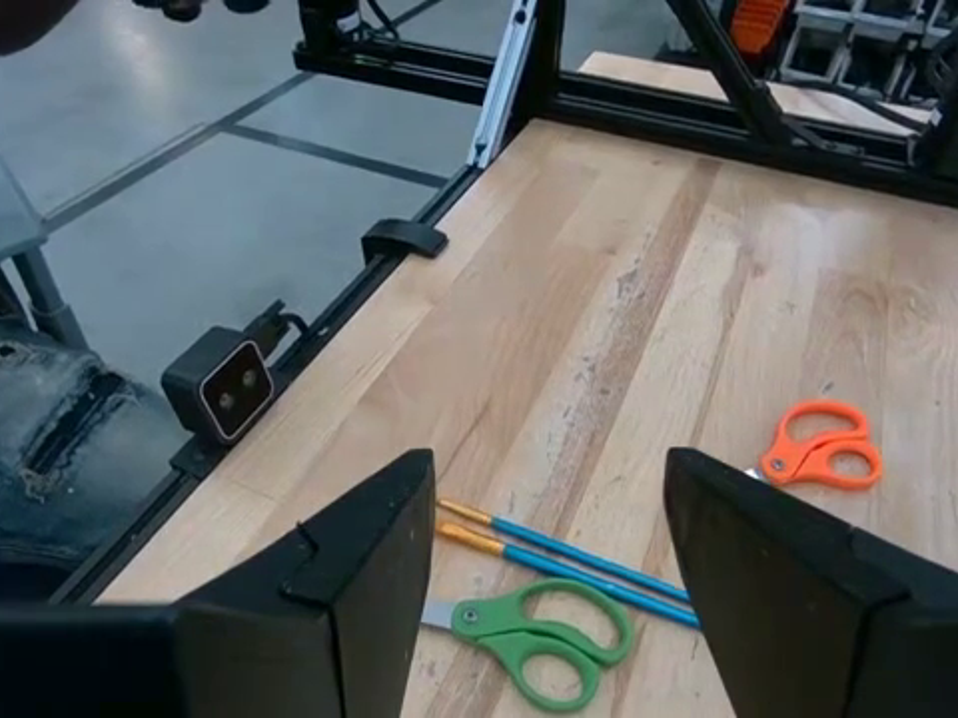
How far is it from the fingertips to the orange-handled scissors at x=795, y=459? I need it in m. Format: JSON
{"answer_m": 0.284}
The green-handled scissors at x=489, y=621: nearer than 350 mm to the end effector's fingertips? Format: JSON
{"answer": true}
